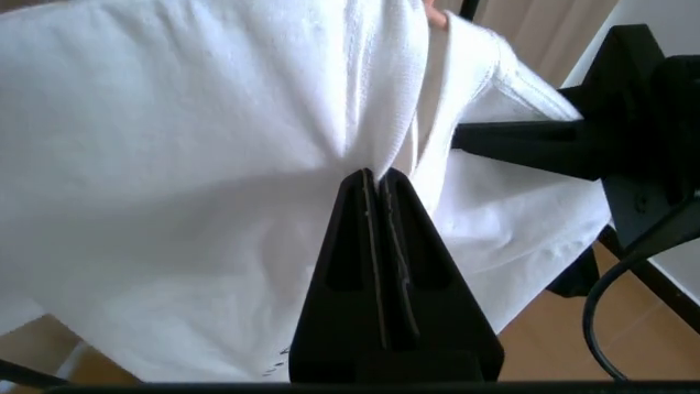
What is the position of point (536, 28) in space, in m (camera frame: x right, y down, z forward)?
(0.550, -0.499, 1.062)

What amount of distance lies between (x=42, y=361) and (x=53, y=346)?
7.9 cm

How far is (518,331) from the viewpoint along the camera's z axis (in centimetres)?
127.9

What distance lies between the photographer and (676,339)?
1287 mm

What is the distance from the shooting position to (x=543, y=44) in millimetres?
1150

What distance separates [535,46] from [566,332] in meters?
0.992

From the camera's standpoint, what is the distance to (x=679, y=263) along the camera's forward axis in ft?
4.187

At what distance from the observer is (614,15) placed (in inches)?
47.12

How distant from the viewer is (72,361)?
116.8 centimetres

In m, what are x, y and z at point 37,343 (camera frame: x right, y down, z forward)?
(-0.891, 0.421, 1.012)

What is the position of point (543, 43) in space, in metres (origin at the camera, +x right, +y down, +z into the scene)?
(0.614, -0.489, 1.144)

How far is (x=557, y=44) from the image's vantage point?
119.2 cm

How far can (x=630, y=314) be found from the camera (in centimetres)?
133.7

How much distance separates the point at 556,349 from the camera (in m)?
1.248
